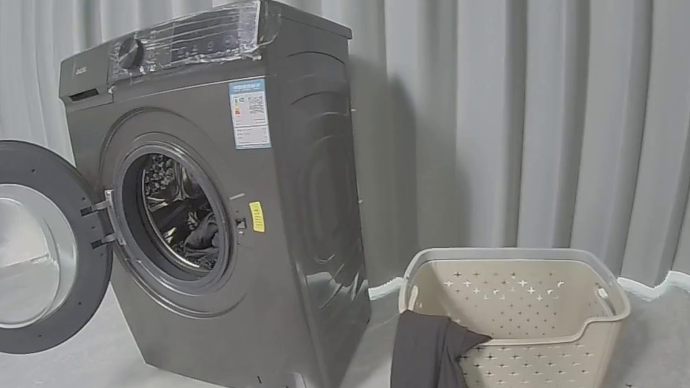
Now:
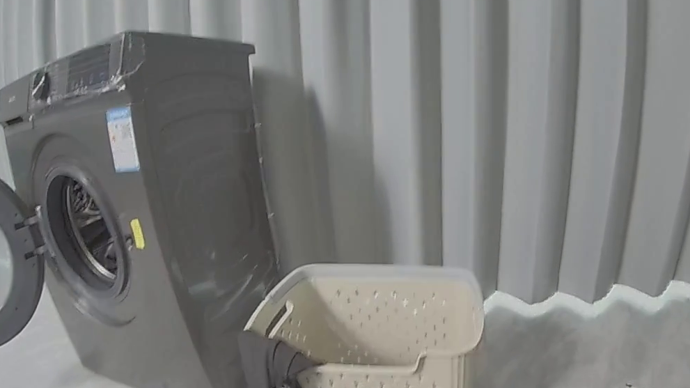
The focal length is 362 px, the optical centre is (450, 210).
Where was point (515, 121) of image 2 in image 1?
[594, 116]
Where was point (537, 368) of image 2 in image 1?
[618, 345]
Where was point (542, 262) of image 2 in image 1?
[611, 250]
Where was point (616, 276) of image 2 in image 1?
[672, 263]
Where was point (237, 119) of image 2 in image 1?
[341, 103]
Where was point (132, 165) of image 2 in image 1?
[261, 141]
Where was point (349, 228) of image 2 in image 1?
[432, 217]
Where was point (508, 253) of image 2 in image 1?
[581, 240]
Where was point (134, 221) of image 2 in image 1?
[254, 203]
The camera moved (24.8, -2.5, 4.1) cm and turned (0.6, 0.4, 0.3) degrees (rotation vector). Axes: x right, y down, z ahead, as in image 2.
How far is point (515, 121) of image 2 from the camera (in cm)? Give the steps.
In image 1: (594, 116)
Lens distortion: too large to triangulate
Estimated depth: about 101.5 cm
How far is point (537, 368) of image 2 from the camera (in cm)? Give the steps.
In image 1: (618, 345)
Lens distortion: too large to triangulate
Estimated depth: about 91.5 cm
